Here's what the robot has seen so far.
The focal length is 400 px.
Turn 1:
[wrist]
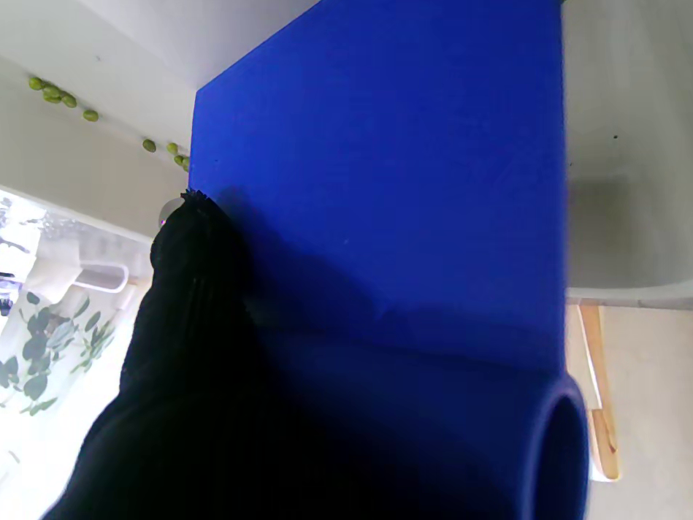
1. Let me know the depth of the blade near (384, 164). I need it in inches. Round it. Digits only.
3
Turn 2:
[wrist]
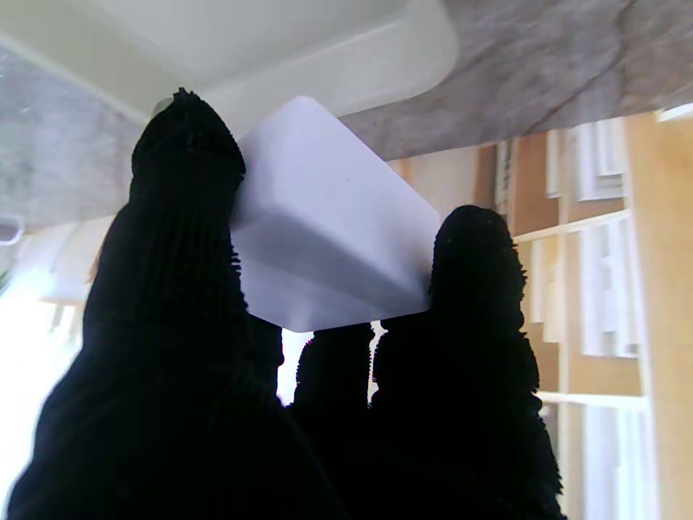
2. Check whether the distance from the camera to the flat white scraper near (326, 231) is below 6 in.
Yes.
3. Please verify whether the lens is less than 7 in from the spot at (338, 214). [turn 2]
Yes.
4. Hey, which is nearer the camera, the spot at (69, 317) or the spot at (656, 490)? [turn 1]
spot at (656, 490)
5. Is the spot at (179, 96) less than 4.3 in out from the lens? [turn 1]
No.
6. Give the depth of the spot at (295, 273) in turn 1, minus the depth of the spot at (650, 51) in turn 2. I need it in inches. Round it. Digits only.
-7
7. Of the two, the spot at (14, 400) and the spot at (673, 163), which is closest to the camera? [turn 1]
spot at (673, 163)
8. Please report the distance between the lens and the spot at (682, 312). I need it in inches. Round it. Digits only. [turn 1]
13
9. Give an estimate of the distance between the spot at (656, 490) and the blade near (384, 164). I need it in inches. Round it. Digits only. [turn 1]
13
